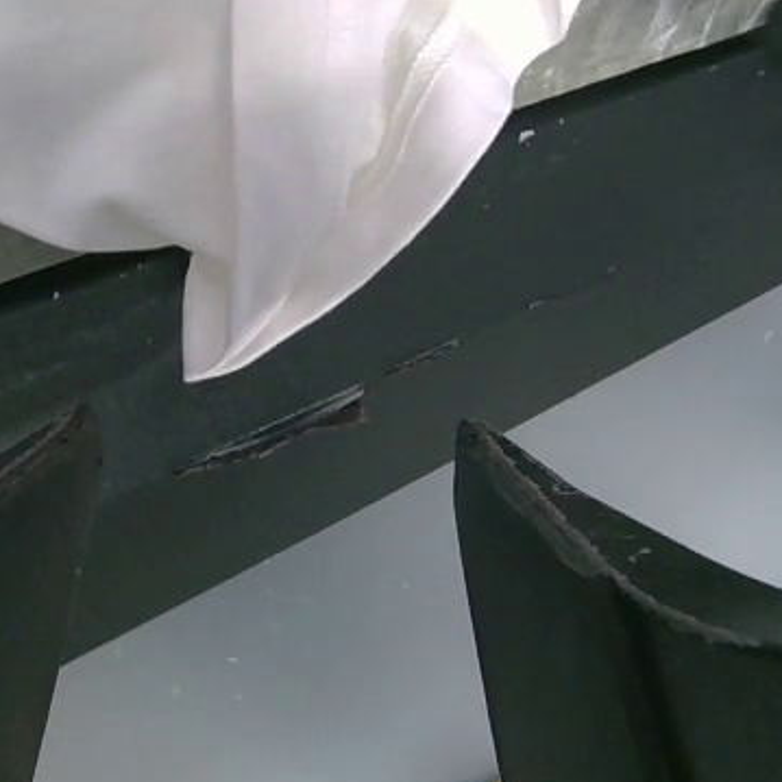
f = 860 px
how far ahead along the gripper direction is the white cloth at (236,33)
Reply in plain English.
Ignoring sideways offset, the white cloth at (236,33) is ahead of the fingertips along the tool axis by 79 mm.
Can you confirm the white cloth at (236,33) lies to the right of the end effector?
no
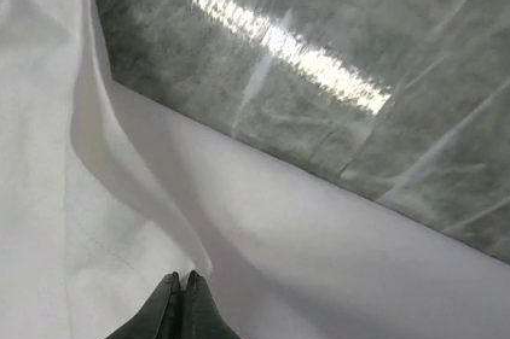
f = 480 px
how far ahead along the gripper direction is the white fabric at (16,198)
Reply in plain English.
Ignoring sideways offset, the white fabric at (16,198) is ahead of the fingertips along the tool axis by 62 mm.
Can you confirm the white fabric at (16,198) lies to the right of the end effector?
no
